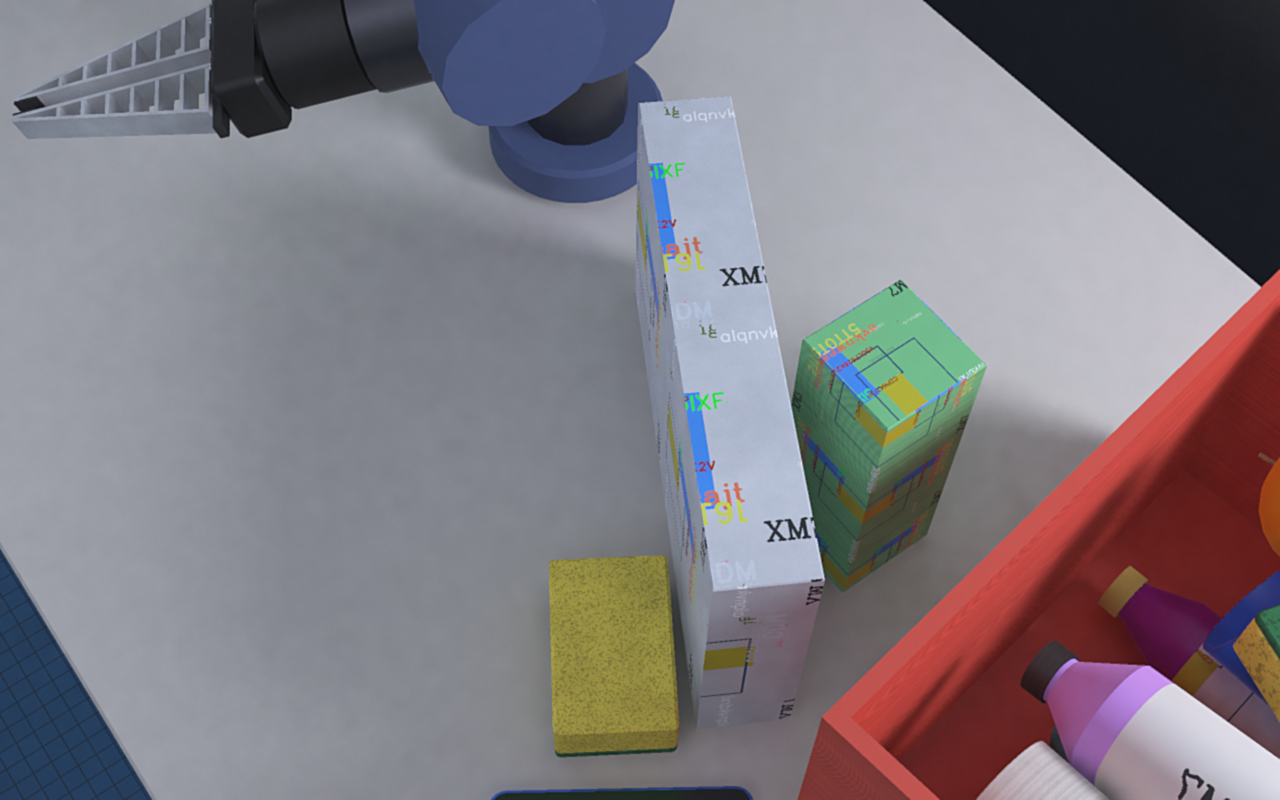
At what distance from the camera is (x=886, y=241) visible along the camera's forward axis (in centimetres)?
112.9

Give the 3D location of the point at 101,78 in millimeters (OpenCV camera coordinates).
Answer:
(-308, -184, 911)

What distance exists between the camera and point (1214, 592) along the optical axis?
98.3cm

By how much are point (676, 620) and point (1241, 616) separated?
326 mm

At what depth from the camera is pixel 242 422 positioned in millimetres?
1043

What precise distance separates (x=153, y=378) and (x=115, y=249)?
0.381ft

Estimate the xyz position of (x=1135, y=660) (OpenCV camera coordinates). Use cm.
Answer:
(29.8, 15.7, 95.8)

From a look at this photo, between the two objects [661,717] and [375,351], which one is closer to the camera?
[661,717]

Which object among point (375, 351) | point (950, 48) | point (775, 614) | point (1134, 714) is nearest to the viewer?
point (1134, 714)

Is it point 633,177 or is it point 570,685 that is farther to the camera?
point 633,177

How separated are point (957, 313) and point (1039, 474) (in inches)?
5.24

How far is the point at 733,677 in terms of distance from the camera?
87.3 centimetres

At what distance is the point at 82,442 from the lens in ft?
3.39

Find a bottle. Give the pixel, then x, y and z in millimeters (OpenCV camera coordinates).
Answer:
(1183, 656), at (312, 147, 914)

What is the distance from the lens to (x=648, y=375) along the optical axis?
1.05 m

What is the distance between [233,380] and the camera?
1060 millimetres

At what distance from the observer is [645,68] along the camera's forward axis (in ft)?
3.99

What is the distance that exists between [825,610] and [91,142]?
25.07 inches
